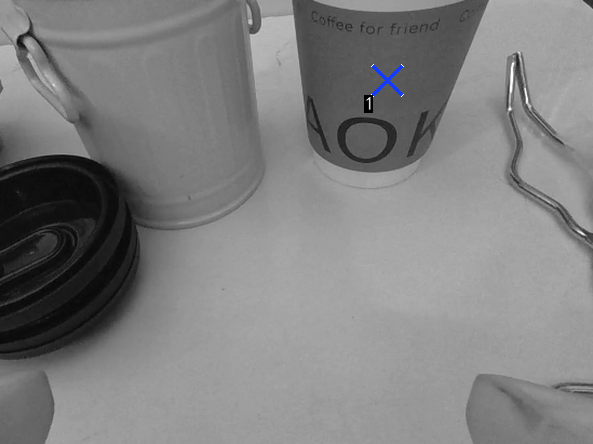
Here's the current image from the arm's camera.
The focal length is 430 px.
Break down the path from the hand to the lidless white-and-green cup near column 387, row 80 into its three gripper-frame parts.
right 5.1 cm, then up 5.4 cm, then forward 11.2 cm
